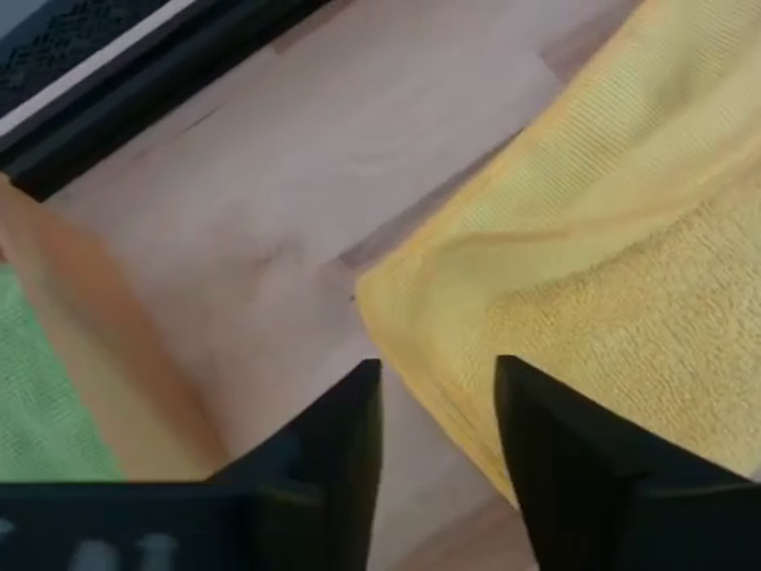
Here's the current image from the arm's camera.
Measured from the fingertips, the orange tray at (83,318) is 0.116 m away.
